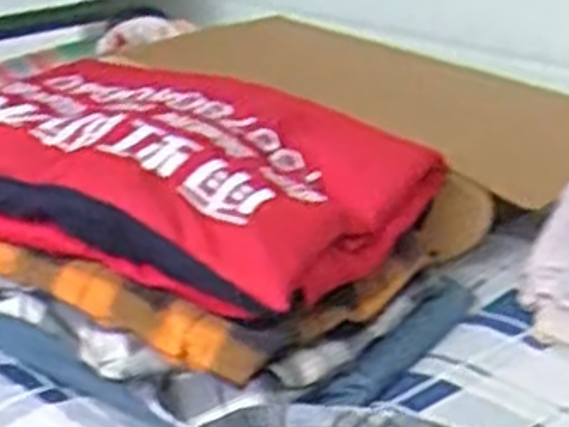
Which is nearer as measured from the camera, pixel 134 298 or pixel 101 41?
pixel 134 298

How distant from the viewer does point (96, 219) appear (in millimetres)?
688

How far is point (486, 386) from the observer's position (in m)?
0.72

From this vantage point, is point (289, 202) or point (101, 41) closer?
point (289, 202)

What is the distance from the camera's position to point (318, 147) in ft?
2.65

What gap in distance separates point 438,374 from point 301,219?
14.5cm

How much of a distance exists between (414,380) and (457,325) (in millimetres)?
96

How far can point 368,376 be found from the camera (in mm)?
713

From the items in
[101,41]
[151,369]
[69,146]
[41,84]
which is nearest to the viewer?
[151,369]

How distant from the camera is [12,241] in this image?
71.6 centimetres

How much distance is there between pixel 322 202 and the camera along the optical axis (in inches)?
28.18

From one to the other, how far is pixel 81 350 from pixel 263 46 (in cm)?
60.8

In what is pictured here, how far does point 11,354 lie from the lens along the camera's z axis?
27.50 inches

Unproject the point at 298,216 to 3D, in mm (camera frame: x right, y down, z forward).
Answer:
(8, 2, 692)

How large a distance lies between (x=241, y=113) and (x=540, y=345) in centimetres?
27.4

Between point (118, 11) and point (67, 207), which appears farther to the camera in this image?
point (118, 11)

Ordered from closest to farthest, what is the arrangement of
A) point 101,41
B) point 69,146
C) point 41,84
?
point 69,146 → point 41,84 → point 101,41

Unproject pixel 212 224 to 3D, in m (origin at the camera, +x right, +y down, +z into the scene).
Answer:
(-0.044, 0.007, 0.661)

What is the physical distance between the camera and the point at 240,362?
2.090ft

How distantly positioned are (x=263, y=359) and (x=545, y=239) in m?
0.30

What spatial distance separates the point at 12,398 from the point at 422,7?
3.385 feet

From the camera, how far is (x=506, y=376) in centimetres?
73.8

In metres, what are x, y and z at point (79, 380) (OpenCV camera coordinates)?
(-0.132, 0.107, 0.675)
